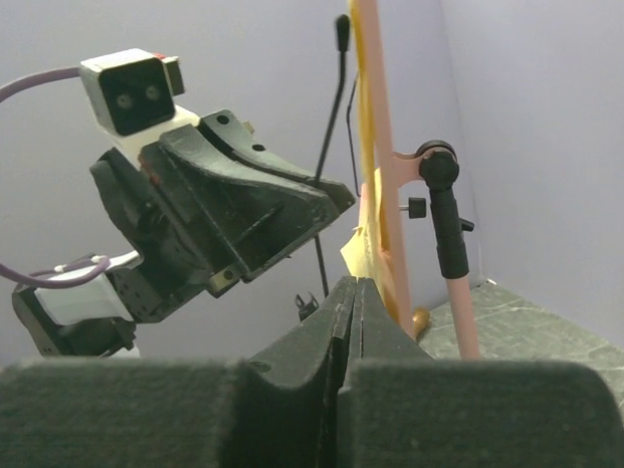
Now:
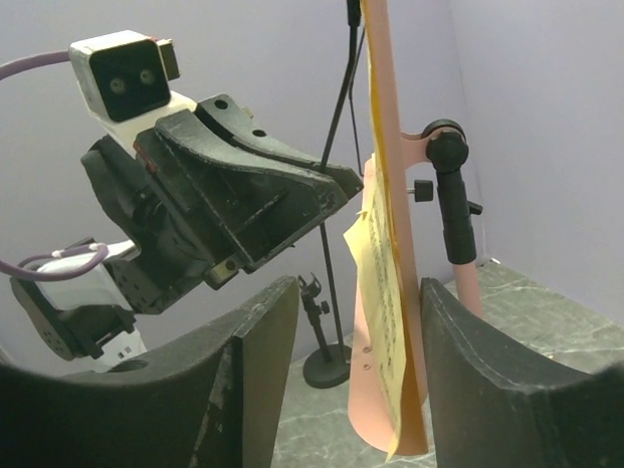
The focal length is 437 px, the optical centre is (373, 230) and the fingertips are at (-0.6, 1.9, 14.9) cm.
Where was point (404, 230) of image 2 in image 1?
[396, 244]
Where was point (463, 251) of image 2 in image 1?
[455, 266]
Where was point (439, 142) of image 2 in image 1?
[431, 161]
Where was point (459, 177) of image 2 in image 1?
[451, 195]
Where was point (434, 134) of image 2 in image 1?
[427, 153]
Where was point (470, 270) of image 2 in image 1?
[467, 285]
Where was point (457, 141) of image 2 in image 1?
[448, 160]
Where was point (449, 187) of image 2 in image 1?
[441, 204]
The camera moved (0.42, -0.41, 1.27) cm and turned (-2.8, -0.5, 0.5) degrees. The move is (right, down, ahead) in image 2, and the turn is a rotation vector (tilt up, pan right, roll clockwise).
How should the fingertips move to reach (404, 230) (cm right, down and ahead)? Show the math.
Same point in image 1: (396, 244)
Lens distortion: too large to triangulate
Estimated depth ~ 13.8 cm
Right of the camera = (x - centre x) * depth / focal length = (404 - 373) * 13.8 / 437 = 1.0 cm
Down from the camera = (y - centre y) * depth / focal length = (230 - 230) * 13.8 / 437 = 0.0 cm
Offset = (right, down, depth) - fingertips = (1.0, 0.0, 13.8) - (-0.6, 1.9, 14.9) = (1.6, -1.9, -1.1) cm
Between the fingers? no
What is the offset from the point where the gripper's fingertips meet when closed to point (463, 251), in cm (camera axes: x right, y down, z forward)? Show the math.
Same point in image 1: (455, 266)
Lens distortion: small
Corrected for the turn = (455, 266) rotated by (2.8, 0.5, -0.5) degrees = (459, 244)
Parallax in y = 244 - 251 = -7 px, too small to triangulate
Estimated depth ~ 34.0 cm
Right of the camera = (x - centre x) * depth / focal length = (463 - 373) * 34.0 / 437 = 7.0 cm
Down from the camera = (y - centre y) * depth / focal length = (251 - 230) * 34.0 / 437 = 1.6 cm
Offset = (right, down, depth) - fingertips = (7.0, 1.6, 34.0) - (-0.6, 1.9, 14.9) = (7.6, -0.3, 19.1) cm
Between the fingers? no
